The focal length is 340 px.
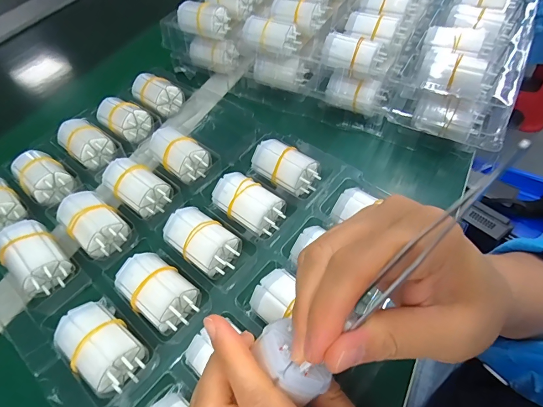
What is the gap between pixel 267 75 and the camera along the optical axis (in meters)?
0.402

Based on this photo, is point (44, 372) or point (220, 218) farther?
point (220, 218)

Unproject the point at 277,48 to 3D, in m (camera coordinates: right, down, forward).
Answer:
(0.006, -0.171, 0.377)

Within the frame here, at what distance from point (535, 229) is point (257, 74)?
22.44 inches

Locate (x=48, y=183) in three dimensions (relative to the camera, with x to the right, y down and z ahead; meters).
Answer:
(-0.214, -0.019, 0.328)

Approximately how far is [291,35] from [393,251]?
31.7 cm

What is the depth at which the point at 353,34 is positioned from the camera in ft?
1.226

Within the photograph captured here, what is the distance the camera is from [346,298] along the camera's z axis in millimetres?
130

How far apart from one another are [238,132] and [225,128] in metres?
0.018

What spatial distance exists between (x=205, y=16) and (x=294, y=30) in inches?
4.36

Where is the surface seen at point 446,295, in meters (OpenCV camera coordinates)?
(0.075, 0.039, 0.147)

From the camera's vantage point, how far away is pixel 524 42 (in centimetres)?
38.7

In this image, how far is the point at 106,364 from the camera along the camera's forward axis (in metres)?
0.219

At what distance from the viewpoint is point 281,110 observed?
1.332ft

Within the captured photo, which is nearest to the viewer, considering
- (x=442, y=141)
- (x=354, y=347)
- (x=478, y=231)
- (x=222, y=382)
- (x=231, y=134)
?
(x=354, y=347)

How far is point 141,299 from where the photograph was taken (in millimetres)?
245

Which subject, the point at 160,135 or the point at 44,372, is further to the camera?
the point at 160,135

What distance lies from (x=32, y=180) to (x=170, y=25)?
0.245 m

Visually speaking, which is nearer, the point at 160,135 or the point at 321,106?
the point at 160,135

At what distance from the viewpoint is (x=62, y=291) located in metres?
0.281

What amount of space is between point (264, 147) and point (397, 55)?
0.193 metres

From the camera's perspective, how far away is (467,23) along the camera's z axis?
0.368 m

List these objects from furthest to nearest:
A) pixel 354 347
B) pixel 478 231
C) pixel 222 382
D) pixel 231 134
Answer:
pixel 478 231, pixel 231 134, pixel 222 382, pixel 354 347
